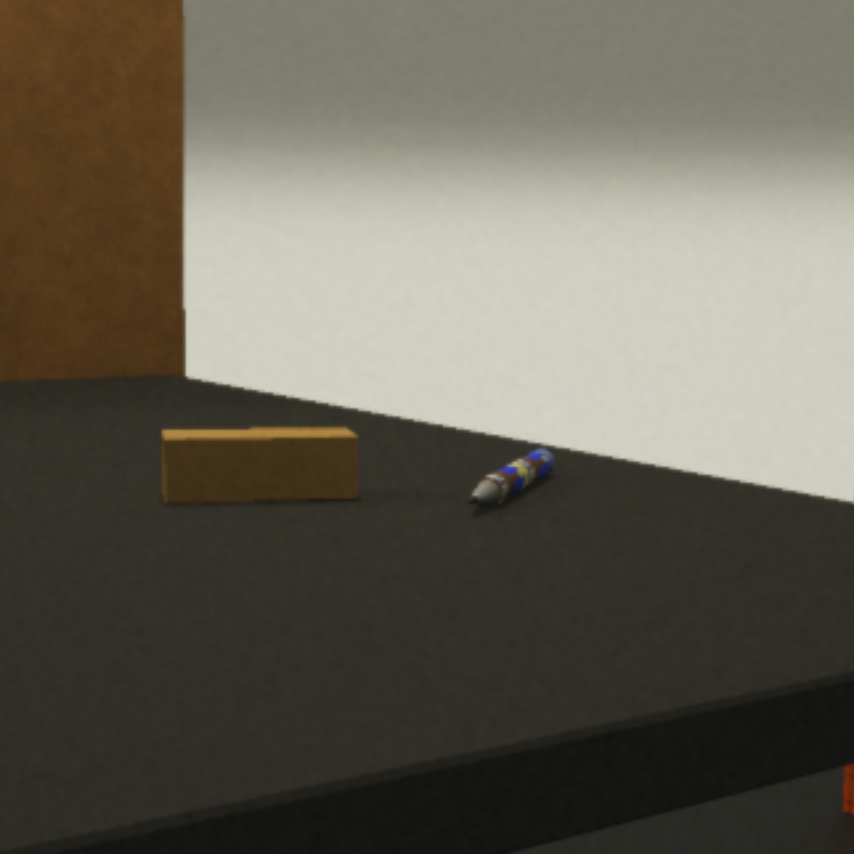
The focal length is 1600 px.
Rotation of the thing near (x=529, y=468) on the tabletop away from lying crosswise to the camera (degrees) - 73°
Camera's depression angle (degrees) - 7°
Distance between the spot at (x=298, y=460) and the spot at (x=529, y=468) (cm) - 12.6 centimeters
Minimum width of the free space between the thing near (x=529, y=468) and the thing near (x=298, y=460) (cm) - 6.0 centimeters
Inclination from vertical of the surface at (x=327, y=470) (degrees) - 0°
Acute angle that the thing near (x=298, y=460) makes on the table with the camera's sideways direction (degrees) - 12°
